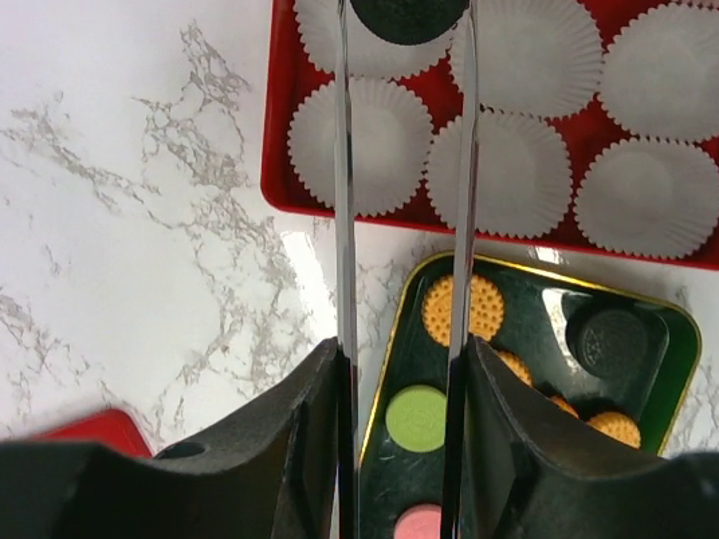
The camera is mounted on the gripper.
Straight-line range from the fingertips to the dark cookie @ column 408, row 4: 9.3 cm.
